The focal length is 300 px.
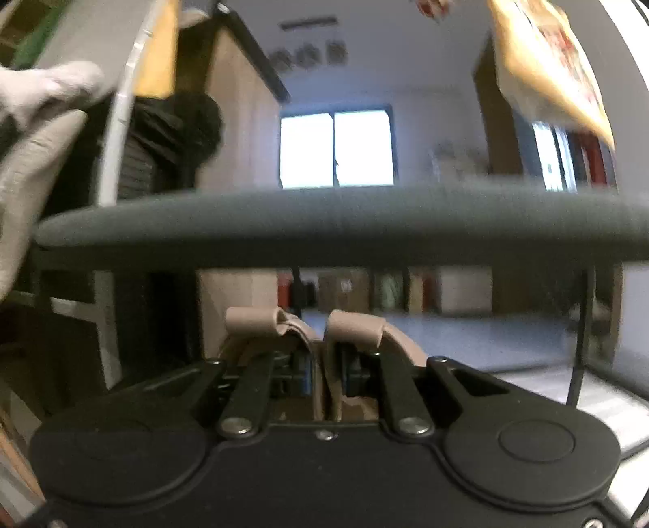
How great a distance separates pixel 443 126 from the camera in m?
2.642

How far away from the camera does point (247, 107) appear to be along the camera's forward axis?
2.439ft

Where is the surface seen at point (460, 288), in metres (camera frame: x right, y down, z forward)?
(1.138, 0.164, 2.380)

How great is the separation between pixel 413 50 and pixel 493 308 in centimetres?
250.4

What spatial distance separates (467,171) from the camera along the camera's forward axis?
8.225ft

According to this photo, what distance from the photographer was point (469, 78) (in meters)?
2.471

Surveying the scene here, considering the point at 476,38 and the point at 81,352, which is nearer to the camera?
the point at 81,352

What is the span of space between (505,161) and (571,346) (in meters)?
1.884

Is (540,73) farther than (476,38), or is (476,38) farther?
(476,38)

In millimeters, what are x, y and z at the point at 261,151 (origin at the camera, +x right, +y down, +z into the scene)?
(-194, -351, 845)

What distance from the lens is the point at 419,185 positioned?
134 mm

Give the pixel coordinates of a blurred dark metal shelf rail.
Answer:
(345,223)

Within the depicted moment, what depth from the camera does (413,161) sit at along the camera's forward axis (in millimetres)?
2771

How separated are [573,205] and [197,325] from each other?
58.8 cm

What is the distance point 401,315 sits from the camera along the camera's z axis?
2572mm

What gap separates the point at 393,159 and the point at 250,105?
2392 millimetres

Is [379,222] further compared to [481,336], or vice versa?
[481,336]

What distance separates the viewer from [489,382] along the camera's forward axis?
0.232 ft
